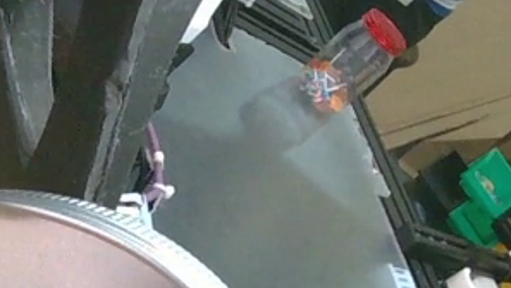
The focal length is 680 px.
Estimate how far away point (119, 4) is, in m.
0.094
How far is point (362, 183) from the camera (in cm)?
85.8
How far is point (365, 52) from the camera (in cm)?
84.2
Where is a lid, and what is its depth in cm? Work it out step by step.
Location: (384, 31)
Endpoints: (369, 11), (400, 52)
Size in pixels = √((400 − 369)² + (52 − 11)²) = 51 px
Actual size ≈ 6.8 cm
Distance = focal length × actual size / size in pixels = 680 × 6.8 / 51 = 90.7 cm
